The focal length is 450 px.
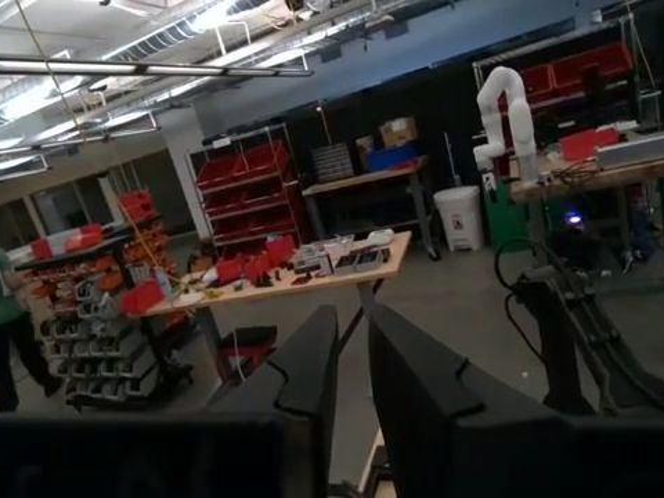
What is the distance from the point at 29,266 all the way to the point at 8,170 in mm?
3272

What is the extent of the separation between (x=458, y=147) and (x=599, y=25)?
5.976 feet

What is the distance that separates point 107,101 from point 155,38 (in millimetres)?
1661

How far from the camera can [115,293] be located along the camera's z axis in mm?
3080

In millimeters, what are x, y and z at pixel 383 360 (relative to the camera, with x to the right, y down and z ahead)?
(10, 23, 91)

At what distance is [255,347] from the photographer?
3.315m

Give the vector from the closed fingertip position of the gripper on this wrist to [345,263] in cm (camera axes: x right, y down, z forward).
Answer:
(7.0, 6.7, 258.0)

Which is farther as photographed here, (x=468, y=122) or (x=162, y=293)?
(x=468, y=122)

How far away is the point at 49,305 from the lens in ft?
11.281

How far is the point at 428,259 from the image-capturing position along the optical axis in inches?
193.42

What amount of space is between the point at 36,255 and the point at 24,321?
60.5 cm

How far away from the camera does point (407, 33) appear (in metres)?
5.710

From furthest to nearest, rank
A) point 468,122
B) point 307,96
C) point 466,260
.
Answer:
point 307,96
point 468,122
point 466,260

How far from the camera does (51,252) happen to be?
10.725ft

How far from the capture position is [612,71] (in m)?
4.197

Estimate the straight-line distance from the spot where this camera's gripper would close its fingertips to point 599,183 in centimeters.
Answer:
252.6

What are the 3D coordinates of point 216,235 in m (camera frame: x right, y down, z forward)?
(-1.623, -0.184, 6.244)

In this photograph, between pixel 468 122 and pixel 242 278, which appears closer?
pixel 242 278

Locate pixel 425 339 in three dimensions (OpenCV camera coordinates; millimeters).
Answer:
(18, 17, 85)

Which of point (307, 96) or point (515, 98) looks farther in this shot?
point (307, 96)

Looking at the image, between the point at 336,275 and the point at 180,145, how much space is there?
474.7 cm

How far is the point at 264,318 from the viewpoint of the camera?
4.232 m

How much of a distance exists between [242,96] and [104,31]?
6.803 feet

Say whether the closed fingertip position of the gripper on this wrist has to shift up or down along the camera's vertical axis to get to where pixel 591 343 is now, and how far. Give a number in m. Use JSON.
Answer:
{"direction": "down", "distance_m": 0.091}

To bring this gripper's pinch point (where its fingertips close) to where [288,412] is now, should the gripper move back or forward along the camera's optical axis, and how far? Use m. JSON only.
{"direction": "back", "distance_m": 0.051}

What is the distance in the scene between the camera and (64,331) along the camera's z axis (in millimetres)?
3308

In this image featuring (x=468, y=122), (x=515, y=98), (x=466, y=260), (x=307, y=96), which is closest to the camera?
(x=515, y=98)
